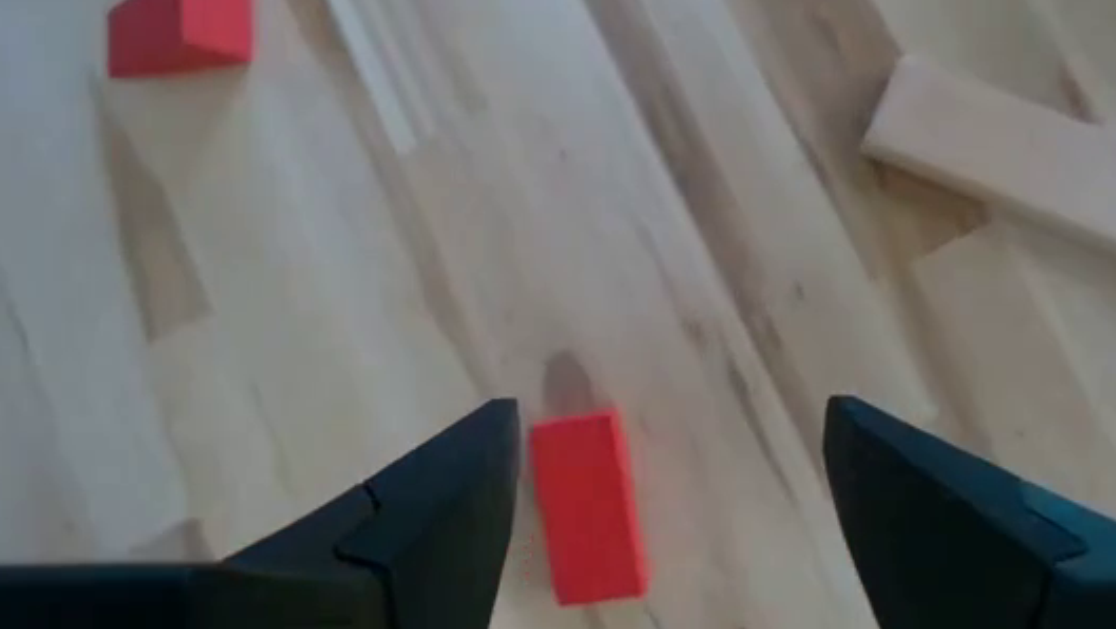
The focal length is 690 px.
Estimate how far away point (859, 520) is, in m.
0.093
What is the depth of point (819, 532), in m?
0.226
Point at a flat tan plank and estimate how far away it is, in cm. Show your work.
Location: (1076, 176)
Opposite edges: (1059, 228), (1098, 126)
Size in pixels = √((1098 - 1059)² + (228 - 126)²) = 109 px
Real size ≈ 3.3 cm
Depth = focal length · real size / size in pixels = 690 · 3.3 / 109 = 20.9 cm
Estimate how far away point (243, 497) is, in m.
0.259
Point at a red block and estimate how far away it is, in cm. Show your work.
Location: (585, 501)
Opposite edges: (573, 416), (601, 599)
Size in pixels = √((601 - 573)² + (599 - 416)²) = 185 px
Real size ≈ 6.0 cm
Depth = focal length · real size / size in pixels = 690 · 6.0 / 185 = 22.4 cm
